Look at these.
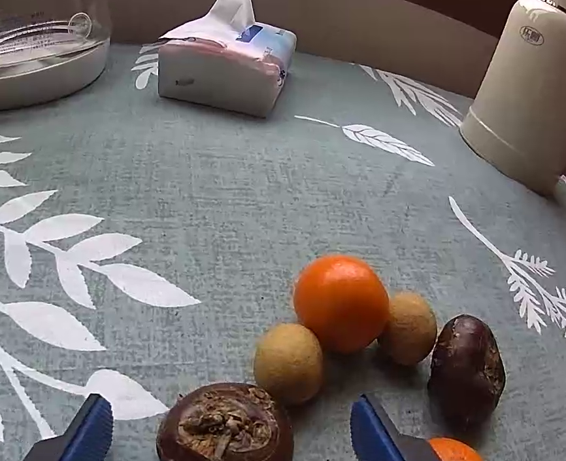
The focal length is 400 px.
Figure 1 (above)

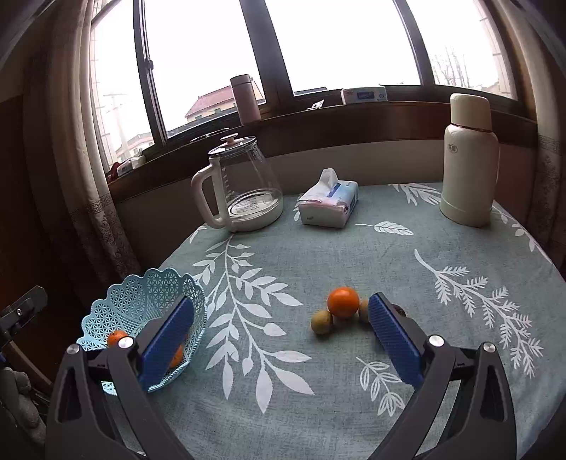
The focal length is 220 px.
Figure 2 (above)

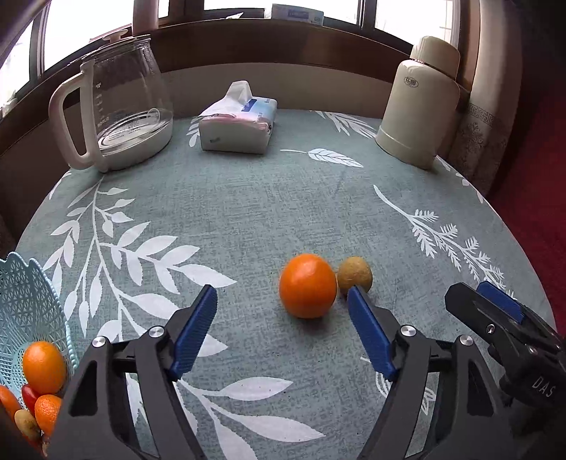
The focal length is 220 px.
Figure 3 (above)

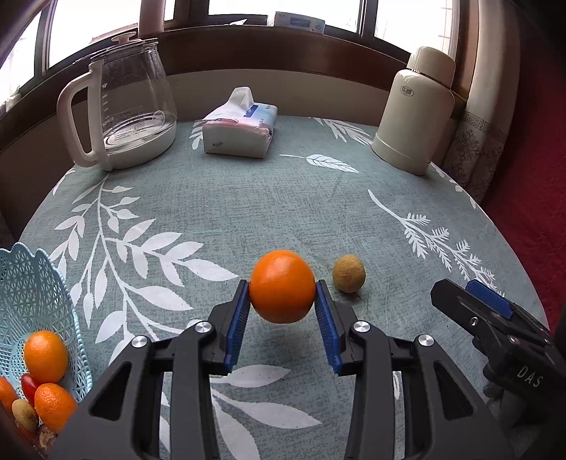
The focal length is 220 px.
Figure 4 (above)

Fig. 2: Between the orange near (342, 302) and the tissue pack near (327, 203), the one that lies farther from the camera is the tissue pack.
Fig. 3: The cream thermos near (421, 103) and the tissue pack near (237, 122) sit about 29 cm from each other.
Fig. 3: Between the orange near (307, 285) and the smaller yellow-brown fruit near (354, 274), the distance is 4 cm.
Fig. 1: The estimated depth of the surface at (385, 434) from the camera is 9 cm.
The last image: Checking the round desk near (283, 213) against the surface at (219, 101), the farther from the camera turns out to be the surface at (219, 101).
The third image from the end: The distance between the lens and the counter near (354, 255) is 32 cm.
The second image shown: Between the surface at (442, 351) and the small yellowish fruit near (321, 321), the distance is 18 cm.
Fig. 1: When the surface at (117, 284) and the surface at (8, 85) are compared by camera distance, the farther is the surface at (8, 85).
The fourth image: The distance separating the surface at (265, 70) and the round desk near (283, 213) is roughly 40 cm.
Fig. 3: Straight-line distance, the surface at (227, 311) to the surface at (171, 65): 50 cm.
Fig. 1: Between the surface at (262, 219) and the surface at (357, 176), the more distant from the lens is the surface at (357, 176).
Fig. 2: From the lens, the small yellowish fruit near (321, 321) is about 22 cm away.
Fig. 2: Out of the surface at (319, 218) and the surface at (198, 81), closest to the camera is the surface at (319, 218).
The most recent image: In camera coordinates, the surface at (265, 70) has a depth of 40 cm.
